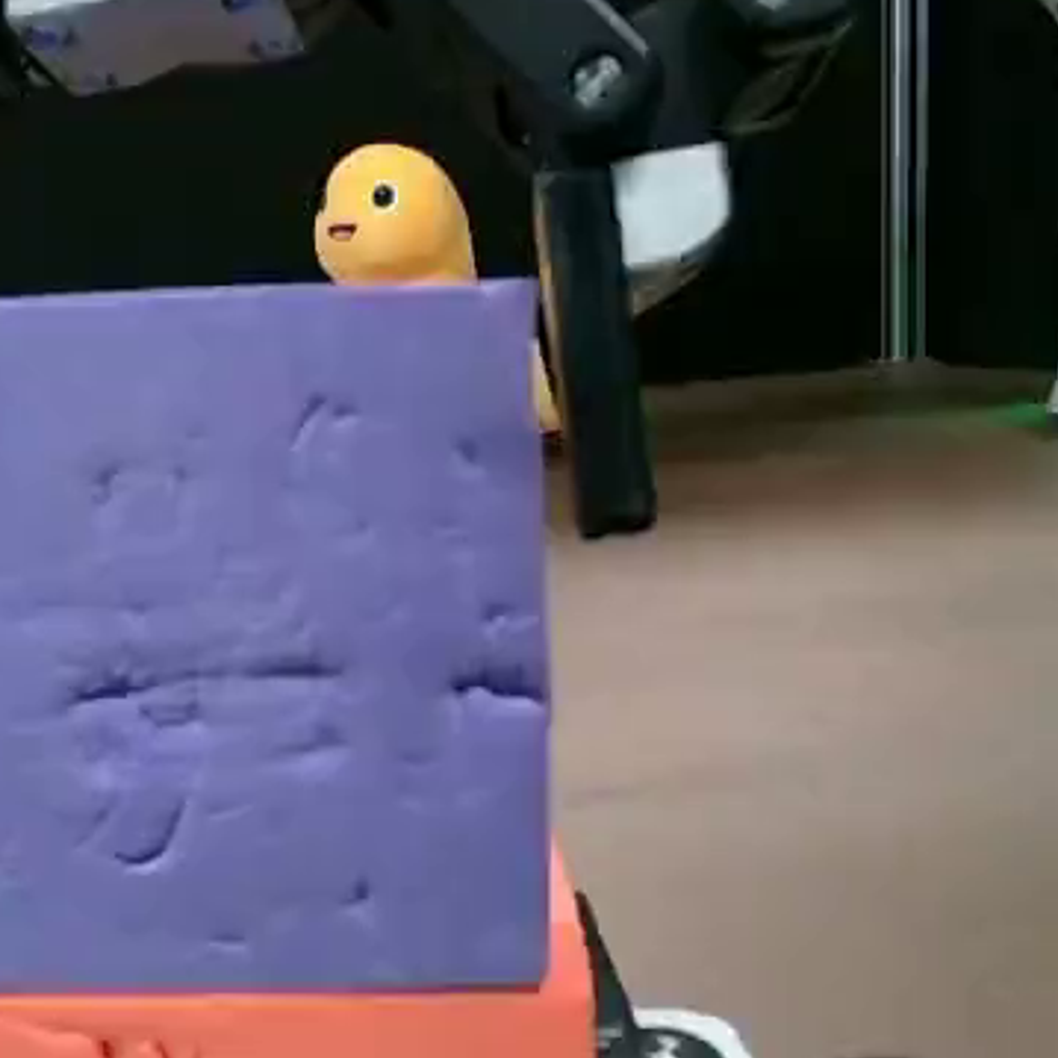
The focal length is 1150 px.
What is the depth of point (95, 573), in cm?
9.2
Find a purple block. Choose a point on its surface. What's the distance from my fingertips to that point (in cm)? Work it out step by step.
Where the fingertips would meet: at (318, 932), depth ≈ 15.6 cm
Purple block: at (187, 558), depth ≈ 9.1 cm
Forward = object depth - fingertip depth = 9.1 - 15.6 = -6.5 cm
Right of the fingertips ≈ -0.7 cm
Down from the fingertips ≈ -5.1 cm
Total distance = √(forward² + right² + down²) = √((-6.5)² + (-0.7)² + (-5.1)²) = 8.3 cm
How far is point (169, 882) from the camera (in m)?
0.10
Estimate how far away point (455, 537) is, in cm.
9.1
